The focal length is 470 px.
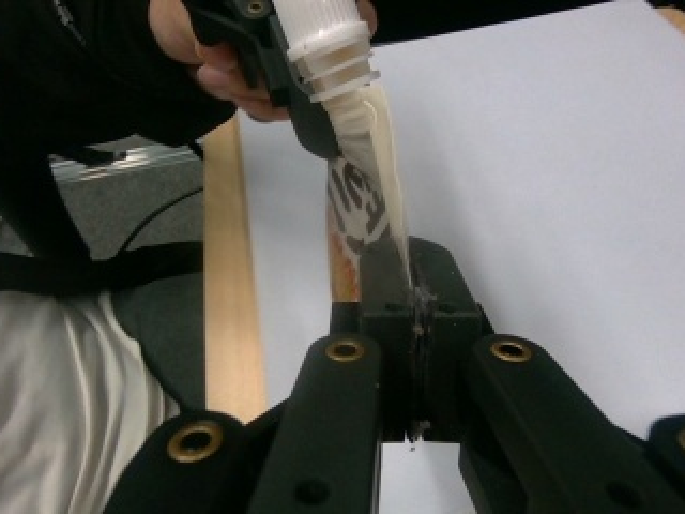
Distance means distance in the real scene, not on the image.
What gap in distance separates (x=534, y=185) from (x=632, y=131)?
0.396ft

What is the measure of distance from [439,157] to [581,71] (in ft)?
0.651

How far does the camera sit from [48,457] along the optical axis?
33.8 centimetres

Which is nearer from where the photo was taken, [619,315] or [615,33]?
[619,315]

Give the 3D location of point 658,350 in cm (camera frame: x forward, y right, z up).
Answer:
(31.2, 21.7, -6.4)

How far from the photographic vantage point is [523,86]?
0.481 metres

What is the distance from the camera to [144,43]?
0.816ft

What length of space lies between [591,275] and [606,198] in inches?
3.27

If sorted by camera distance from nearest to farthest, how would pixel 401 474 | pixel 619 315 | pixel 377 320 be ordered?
pixel 377 320 < pixel 401 474 < pixel 619 315

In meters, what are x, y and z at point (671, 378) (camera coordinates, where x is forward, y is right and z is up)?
(0.300, 0.218, -0.080)

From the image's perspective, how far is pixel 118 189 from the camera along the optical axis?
138.3 centimetres

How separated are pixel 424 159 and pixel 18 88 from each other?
0.318 metres

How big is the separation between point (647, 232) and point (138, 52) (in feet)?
1.260

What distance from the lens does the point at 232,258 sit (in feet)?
1.377

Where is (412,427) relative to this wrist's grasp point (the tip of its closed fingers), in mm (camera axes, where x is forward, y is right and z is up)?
(-27, 1, -25)

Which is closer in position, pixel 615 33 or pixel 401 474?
pixel 401 474

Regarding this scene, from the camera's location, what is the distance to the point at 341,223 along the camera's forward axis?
137 mm

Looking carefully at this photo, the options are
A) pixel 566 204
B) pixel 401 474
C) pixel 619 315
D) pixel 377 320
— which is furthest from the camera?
pixel 566 204

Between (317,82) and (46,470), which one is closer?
(317,82)

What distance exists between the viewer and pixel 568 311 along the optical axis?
336 millimetres

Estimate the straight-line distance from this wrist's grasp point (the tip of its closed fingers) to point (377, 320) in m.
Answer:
0.031

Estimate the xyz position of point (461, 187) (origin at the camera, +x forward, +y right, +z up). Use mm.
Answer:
(414, 106, 62)

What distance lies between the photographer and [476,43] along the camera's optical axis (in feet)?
1.747

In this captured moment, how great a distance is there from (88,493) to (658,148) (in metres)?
0.547

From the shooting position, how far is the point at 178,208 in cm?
131.6

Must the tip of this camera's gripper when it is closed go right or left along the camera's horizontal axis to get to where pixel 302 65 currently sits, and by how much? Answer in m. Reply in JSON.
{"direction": "left", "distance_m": 0.020}

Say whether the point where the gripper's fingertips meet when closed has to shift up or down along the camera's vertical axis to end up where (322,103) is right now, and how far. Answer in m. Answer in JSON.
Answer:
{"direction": "up", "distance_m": 0.038}
